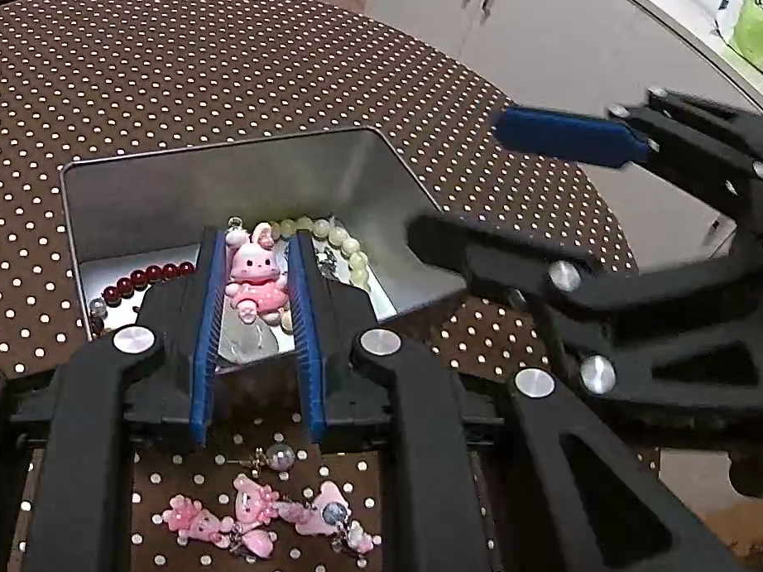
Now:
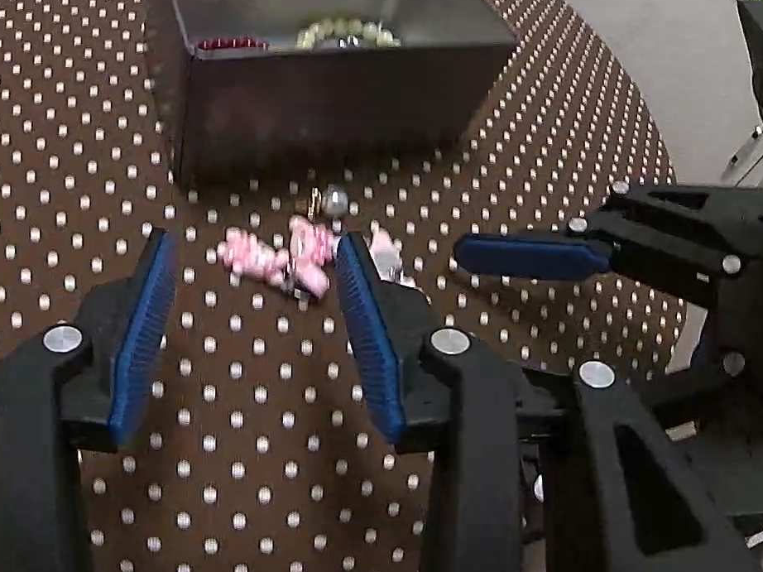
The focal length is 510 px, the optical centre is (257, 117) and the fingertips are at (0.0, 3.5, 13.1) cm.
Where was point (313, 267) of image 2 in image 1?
[259, 528]
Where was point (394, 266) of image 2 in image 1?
[341, 517]
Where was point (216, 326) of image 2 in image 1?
out of view
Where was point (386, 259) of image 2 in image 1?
[333, 509]
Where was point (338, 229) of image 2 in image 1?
[285, 481]
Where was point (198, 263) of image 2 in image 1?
[145, 526]
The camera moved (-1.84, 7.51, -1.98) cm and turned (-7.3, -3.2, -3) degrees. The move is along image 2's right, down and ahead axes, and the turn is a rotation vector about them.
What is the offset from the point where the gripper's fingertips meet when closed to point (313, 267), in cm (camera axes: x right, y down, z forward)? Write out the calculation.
In image 1: (259, 528)
Lens distortion: too large to triangulate
Depth ≈ 17.1 cm
Right of the camera ≈ 2.0 cm
Down from the camera ≈ 5.2 cm
Offset = (right, down, depth) − fingertips = (2.0, 5.2, 17.1) − (0.0, 3.5, 13.1) = (2.0, 1.7, 4.0) cm
Between the fingers? no
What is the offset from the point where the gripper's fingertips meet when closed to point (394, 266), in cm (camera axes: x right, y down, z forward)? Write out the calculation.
In image 1: (341, 517)
Lens distortion: too large to triangulate
Depth ≈ 17.9 cm
Right of the camera ≈ 5.1 cm
Down from the camera ≈ 5.5 cm
Offset = (right, down, depth) − fingertips = (5.1, 5.5, 17.9) − (0.0, 3.5, 13.1) = (5.1, 2.0, 4.8) cm
Between the fingers? no
